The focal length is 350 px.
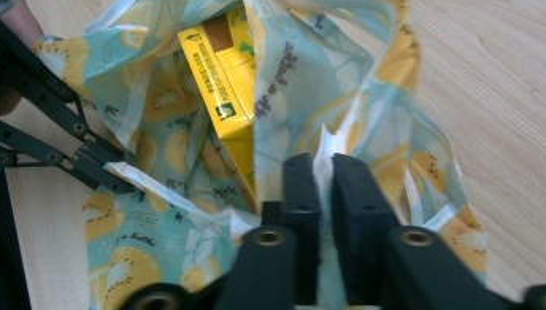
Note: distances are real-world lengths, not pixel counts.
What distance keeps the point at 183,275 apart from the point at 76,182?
121 millimetres

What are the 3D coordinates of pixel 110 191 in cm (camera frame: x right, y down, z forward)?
(-10.8, 2.4, 23.5)

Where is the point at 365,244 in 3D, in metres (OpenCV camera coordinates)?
(0.020, 0.019, 0.073)

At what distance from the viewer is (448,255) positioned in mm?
60

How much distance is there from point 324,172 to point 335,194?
12mm

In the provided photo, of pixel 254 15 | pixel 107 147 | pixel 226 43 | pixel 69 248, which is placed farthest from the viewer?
pixel 69 248

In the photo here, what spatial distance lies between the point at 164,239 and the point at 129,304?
16.0 centimetres

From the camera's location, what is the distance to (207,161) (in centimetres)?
23.4

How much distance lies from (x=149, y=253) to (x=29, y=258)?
0.320 ft

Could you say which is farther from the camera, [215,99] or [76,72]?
[76,72]

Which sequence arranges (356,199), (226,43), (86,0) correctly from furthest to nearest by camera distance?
(86,0), (226,43), (356,199)

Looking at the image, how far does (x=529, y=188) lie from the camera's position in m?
0.19

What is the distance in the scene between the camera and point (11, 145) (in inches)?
7.46

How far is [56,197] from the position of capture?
0.26 metres

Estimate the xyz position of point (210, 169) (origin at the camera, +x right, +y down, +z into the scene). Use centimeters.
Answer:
(-4.1, 1.0, 23.2)

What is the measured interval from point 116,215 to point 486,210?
0.23m

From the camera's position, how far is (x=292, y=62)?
106 mm

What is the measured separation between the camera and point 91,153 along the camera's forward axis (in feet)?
0.67

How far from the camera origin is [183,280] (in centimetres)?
19.7

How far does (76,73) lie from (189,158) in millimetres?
78

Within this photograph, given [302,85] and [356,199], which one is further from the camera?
[302,85]

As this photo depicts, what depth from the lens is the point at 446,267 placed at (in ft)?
0.19

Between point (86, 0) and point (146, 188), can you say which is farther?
point (86, 0)
